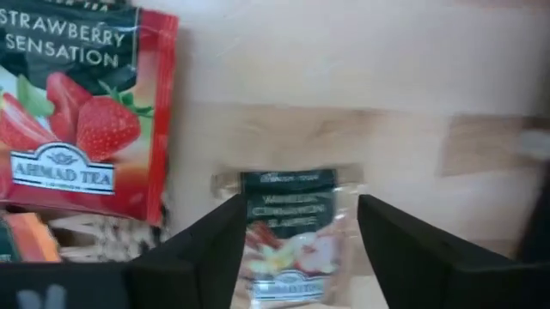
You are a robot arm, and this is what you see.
Suppose someone rolled the silvery sachet at (x=292, y=232) directly at the red strawberry sachet at (x=77, y=112). Would it head toward the right or left of the photo?
Left.
Splitting the image with a vertical line between the red strawberry sachet at (x=77, y=112) and the silvery sachet at (x=292, y=232), is the red strawberry sachet at (x=77, y=112) in the right or left part?
Left.
If a printer prints this photo starting from its top edge, which of the red strawberry sachet at (x=77, y=112) or the silvery sachet at (x=292, y=232) gets printed first?
The red strawberry sachet.
